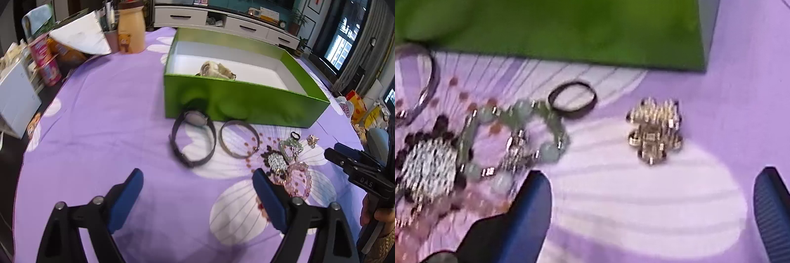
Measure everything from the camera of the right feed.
Question: How wide must the gripper open to fit around the gold brooch @ <655, 131>? Answer in cm. Round it. Tell me briefly.
Answer: Approximately 2 centimeters.

Question: the depth at the gold brooch @ <655, 131>? Answer in cm. Round it. Tell me briefly.
Answer: Looks like 16 centimeters.

